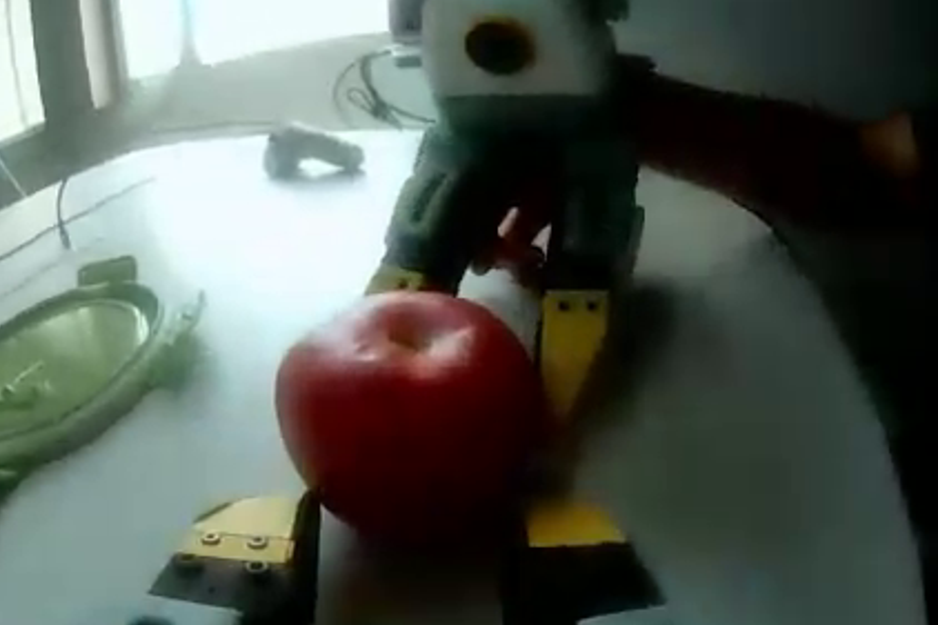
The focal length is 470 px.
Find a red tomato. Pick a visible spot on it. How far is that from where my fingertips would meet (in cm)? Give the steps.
Where the fingertips would meet: pixel (395, 479), depth ≈ 12.4 cm
Red tomato: pixel (407, 399), depth ≈ 9.6 cm
Forward = object depth - fingertip depth = 9.6 - 12.4 = -2.8 cm
Right of the fingertips ≈ 0.3 cm
Down from the fingertips ≈ -3.0 cm
Straight-line distance = √(forward² + right² + down²) = √((-2.8)² + 0.3² + (-3.0)²) = 4.1 cm
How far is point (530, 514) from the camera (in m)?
0.10
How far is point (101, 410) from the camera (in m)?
0.16
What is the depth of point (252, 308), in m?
0.24
